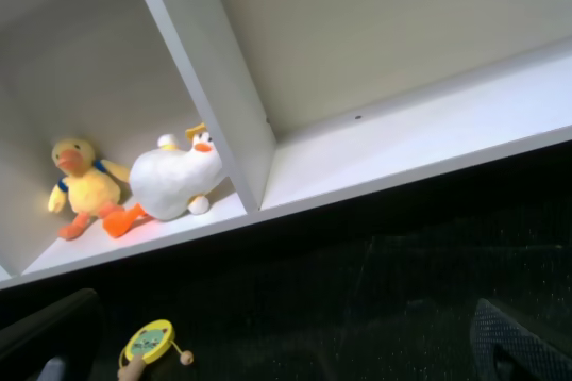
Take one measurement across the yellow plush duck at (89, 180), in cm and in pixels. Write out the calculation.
True size ≈ 10.8 cm
Edge pixels: (85, 228), (92, 146)
Apparent size = √((92 - 85)² + (228 - 146)²) = 82 px
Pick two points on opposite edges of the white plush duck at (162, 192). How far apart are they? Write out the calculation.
True size ≈ 7.3 cm
Edge pixels: (149, 151), (170, 218)
Apparent size = √((170 - 149)² + (218 - 151)²) = 70 px
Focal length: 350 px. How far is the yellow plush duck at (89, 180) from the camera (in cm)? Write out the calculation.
Distance from the camera = focal length · true size / apparent size = 350 · 10.8 / 82 = 46.1 cm
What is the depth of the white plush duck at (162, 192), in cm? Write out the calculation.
Distance from the camera = focal length · true size / apparent size = 350 · 7.3 / 70 = 36.5 cm
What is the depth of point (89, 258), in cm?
38.4
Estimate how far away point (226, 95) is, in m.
0.333
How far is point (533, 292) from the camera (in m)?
0.254
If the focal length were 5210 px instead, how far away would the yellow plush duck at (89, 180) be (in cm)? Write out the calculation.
Distance from the camera = focal length · true size / apparent size = 5210 · 10.8 / 82 = 686.2 cm
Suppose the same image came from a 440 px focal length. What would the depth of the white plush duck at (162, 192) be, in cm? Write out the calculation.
Distance from the camera = focal length · true size / apparent size = 440 · 7.3 / 70 = 45.9 cm
